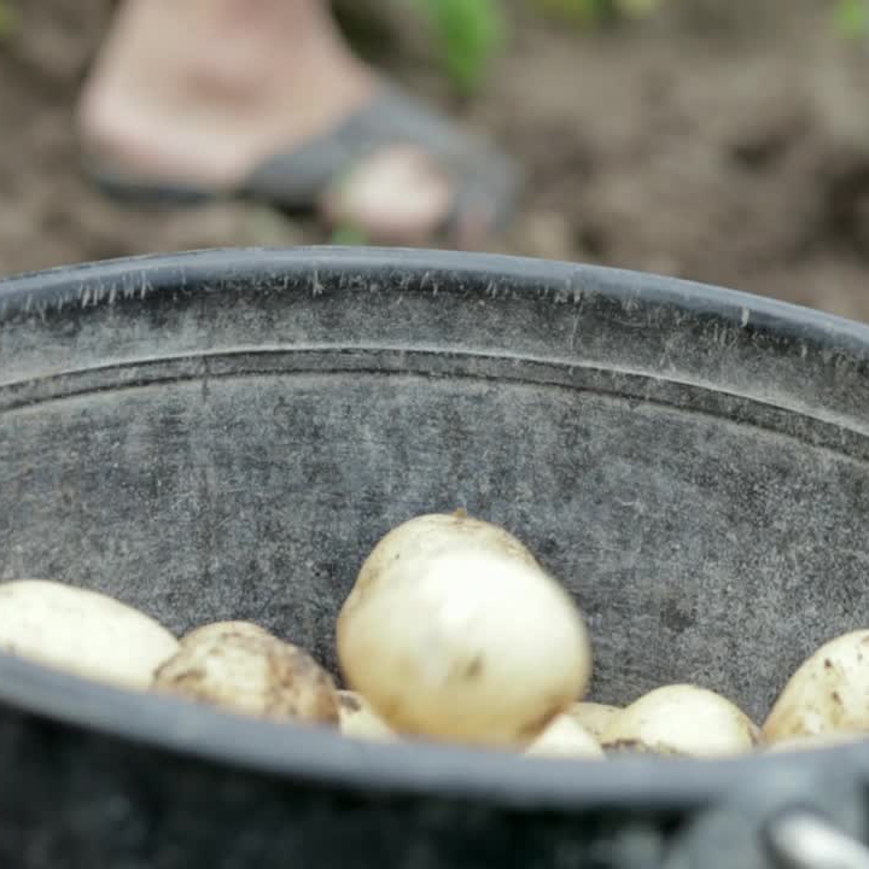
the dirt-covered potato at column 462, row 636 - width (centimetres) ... 5
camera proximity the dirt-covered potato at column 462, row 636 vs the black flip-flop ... dirt-covered potato
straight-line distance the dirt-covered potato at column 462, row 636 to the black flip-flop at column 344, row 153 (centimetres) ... 81
